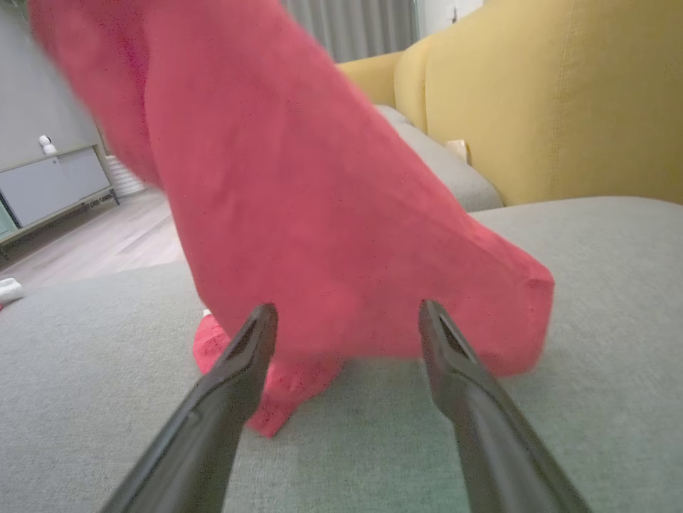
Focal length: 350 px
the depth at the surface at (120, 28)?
13.9 centimetres
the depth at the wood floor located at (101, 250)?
193.7 centimetres
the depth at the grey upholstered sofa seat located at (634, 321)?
22.9 centimetres
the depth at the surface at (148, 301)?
37.1 centimetres
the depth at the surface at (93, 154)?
279.0 centimetres
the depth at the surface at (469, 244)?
16.6 centimetres
